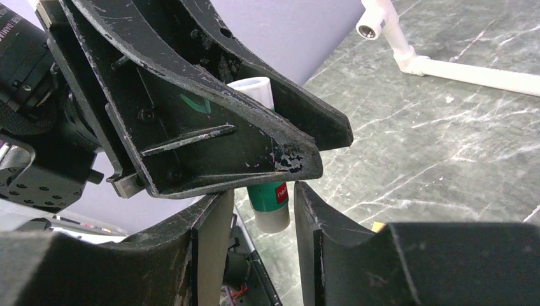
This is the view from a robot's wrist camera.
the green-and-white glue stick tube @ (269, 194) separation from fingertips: 2.6 cm
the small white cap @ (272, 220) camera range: 13.1 cm
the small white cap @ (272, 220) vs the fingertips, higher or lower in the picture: lower
